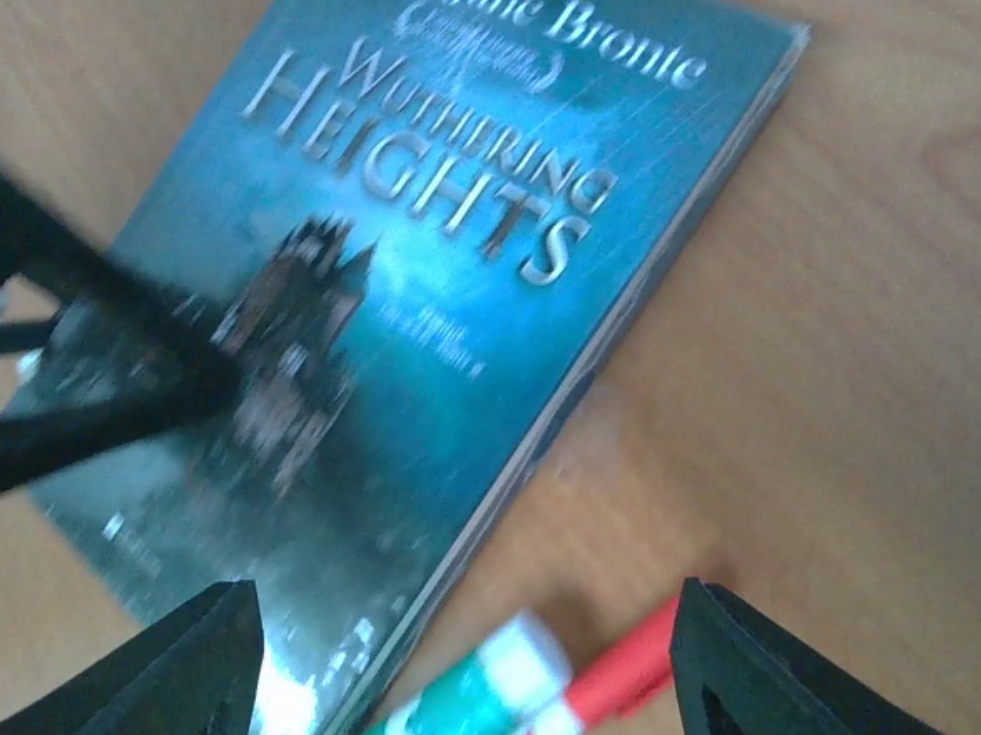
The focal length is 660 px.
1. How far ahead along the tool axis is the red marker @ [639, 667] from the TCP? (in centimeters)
3 centimeters
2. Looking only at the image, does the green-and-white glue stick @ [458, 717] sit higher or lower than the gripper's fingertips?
lower
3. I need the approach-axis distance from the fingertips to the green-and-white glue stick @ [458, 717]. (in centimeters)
3 centimeters
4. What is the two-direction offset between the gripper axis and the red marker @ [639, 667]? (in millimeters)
38 millimeters right and 47 millimeters down
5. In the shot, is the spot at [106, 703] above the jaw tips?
no
